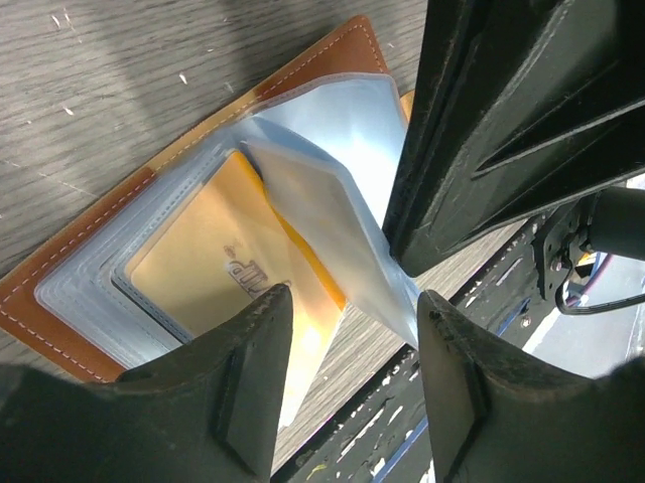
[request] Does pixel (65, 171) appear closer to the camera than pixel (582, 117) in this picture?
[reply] No
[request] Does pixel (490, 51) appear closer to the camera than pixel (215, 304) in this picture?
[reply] Yes
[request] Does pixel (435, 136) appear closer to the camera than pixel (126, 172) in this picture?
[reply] Yes
